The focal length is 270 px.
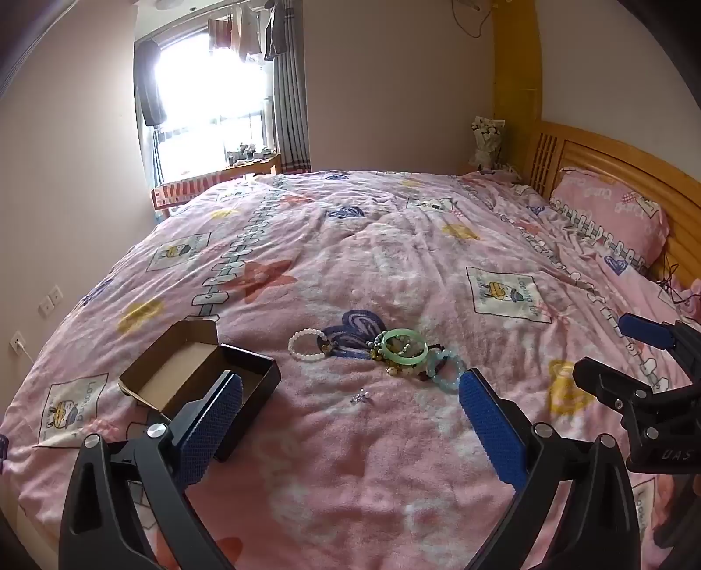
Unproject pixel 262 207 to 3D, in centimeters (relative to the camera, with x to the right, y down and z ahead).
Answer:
(-31.9, -34.8, 92.0)

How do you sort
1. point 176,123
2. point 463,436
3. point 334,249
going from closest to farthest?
point 463,436 < point 334,249 < point 176,123

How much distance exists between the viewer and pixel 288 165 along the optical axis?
91.19 inches

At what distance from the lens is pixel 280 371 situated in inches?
15.00

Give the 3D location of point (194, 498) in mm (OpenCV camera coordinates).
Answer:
(-181, 231, 214)

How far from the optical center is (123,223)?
137.6 cm

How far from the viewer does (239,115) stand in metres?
2.081

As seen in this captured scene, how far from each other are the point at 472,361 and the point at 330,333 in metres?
0.234

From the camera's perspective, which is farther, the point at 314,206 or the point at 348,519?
the point at 314,206

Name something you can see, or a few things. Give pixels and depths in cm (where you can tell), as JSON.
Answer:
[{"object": "bed", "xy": [394, 461], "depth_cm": 26.9}, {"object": "bracelets", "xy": [405, 351]}]

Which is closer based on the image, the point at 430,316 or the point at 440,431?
the point at 440,431

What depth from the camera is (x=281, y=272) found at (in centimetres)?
58.0

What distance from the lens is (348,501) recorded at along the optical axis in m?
0.231

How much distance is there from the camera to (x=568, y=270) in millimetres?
604

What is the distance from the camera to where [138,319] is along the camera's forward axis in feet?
1.446

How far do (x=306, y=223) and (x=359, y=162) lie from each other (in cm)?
135.6

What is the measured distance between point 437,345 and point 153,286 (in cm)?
64.9

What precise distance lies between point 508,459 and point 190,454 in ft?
0.330
